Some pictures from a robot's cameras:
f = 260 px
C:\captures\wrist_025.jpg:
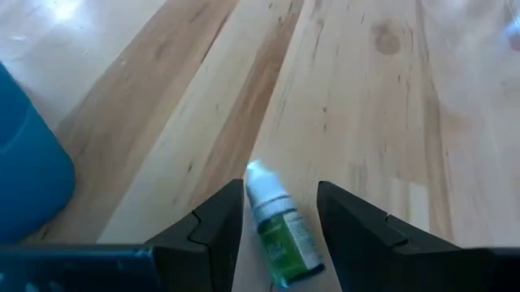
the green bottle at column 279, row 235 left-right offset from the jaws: left: 0.3 centimetres
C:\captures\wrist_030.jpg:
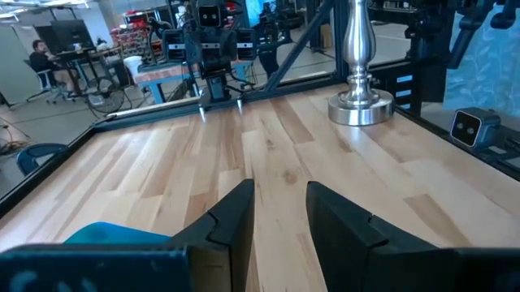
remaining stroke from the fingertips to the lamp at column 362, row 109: 40.4 centimetres
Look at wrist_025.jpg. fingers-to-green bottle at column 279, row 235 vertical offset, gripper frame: down: 0.7 centimetres
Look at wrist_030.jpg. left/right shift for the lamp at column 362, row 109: right: 18.2 centimetres
